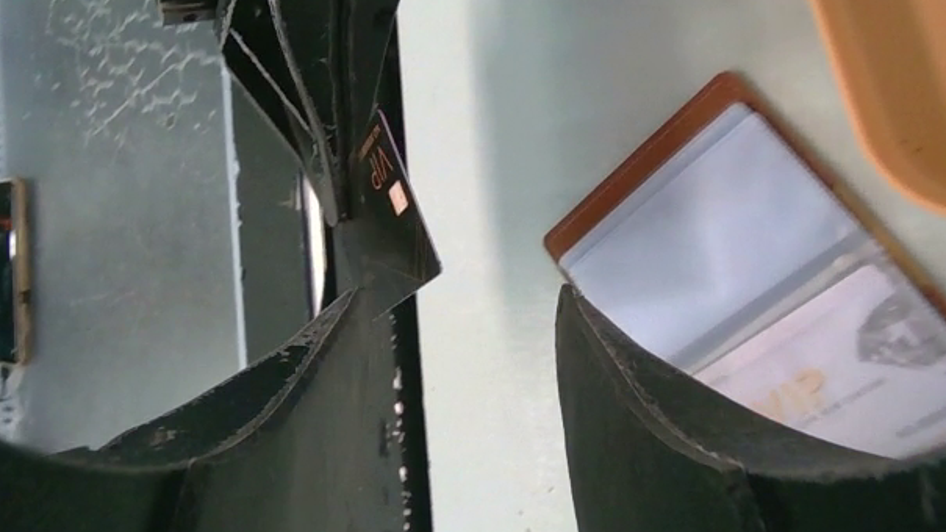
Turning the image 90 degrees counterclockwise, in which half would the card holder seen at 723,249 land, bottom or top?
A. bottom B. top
B. top
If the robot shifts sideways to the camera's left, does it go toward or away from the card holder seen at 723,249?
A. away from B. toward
A. away from
